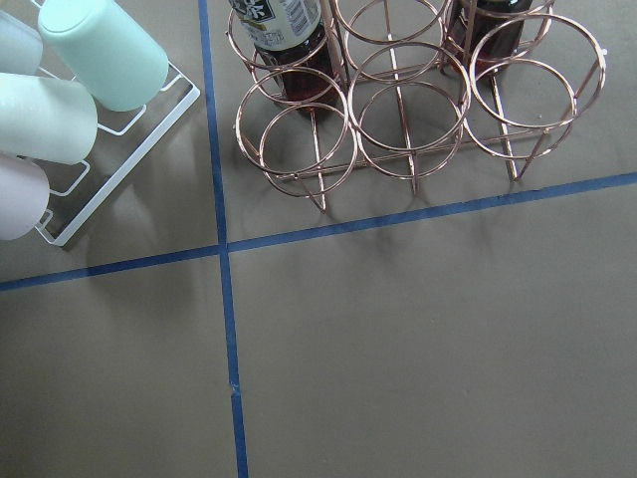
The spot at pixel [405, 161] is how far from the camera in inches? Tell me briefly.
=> Somewhere near 17.3 in.
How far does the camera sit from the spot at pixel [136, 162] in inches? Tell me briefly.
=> 19.5 in from the camera.
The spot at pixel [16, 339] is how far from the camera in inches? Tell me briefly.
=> 19.1 in from the camera.
